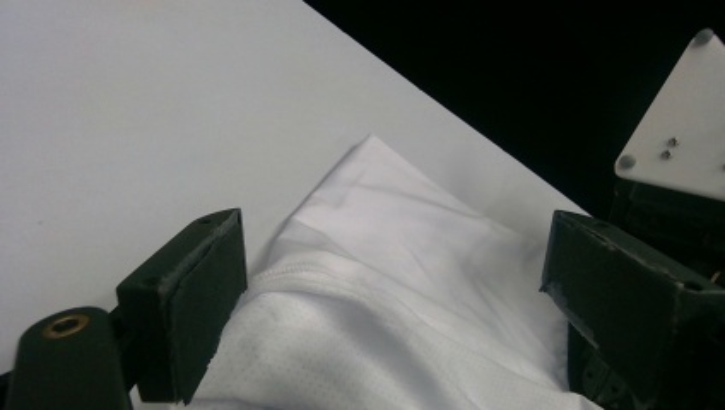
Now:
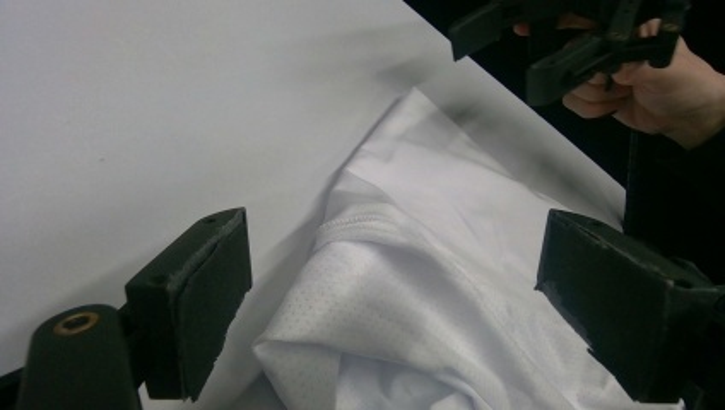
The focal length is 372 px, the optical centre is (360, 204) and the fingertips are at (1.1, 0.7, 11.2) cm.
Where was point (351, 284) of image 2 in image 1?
[275, 335]
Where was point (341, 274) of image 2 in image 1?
[265, 325]
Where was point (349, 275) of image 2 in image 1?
[274, 327]
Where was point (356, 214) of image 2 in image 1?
[289, 264]
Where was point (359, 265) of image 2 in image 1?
[286, 316]
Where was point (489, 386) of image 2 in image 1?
out of view
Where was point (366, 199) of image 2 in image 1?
[306, 247]
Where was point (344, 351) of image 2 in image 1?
[265, 405]
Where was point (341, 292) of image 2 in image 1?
[264, 344]
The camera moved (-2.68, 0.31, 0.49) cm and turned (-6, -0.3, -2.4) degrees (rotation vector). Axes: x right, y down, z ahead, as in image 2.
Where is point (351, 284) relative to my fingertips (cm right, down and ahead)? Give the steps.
Match in image 1: (275, 335)
Lens distortion: small
With the camera's turn undone = (275, 335) rotated by (6, 0.3, 2.4) degrees = (275, 289)
Parallax in x = 275 - 351 = -76 px
Pixels from centre = 275 - 360 = -85 px
Depth = (focal length * move right - pixels from centre * move ahead) / parallax = (372 * (-2.68) - (-85) * 0.49) / (-76) = (-996.96 - (-41.65)) / (-76) = -955.31 / (-76) = 12.6 cm
Right of the camera = (x - centre x) * depth / focal length = (351 - 360) * 12.6 / 372 = -0.3 cm
Down from the camera = (y - centre y) * depth / focal length = (284 - 204) * 12.6 / 372 = 2.7 cm
From the fingertips = (right, down, depth) - fingertips = (-0.3, 2.7, 12.6) - (1.1, 0.7, 11.2) = (-1.4, 2.0, 1.4) cm
Would the fingertips close on that exact spot? no
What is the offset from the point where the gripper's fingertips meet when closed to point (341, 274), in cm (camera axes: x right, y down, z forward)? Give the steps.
Match in image 1: (265, 325)
Lens distortion: small
With the camera's turn undone = (265, 325) rotated by (6, 0.3, 2.4) degrees = (266, 279)
Parallax in x = 266 - 341 = -75 px
Pixels from centre = 266 - 360 = -94 px
Depth = (focal length * move right - pixels from centre * move ahead) / parallax = (372 * (-2.68) - (-94) * 0.49) / (-75) = (-996.96 - (-46.06)) / (-75) = -950.9 / (-75) = 12.7 cm
Right of the camera = (x - centre x) * depth / focal length = (341 - 360) * 12.7 / 372 = -0.6 cm
Down from the camera = (y - centre y) * depth / focal length = (274 - 204) * 12.7 / 372 = 2.4 cm
From the fingertips = (right, down, depth) - fingertips = (-0.6, 2.4, 12.7) - (1.1, 0.7, 11.2) = (-1.7, 1.7, 1.5) cm
Would the fingertips close on that exact spot? no
